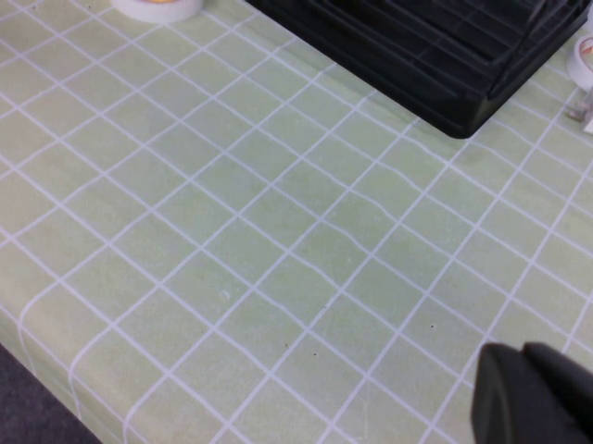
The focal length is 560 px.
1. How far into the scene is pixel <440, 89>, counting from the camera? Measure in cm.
47.8 cm
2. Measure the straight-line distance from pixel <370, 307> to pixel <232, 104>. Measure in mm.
214 mm
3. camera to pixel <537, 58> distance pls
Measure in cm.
54.6 cm
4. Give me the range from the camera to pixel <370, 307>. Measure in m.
0.388 m
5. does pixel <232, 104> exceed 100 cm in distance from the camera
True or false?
false
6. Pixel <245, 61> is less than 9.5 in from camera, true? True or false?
false
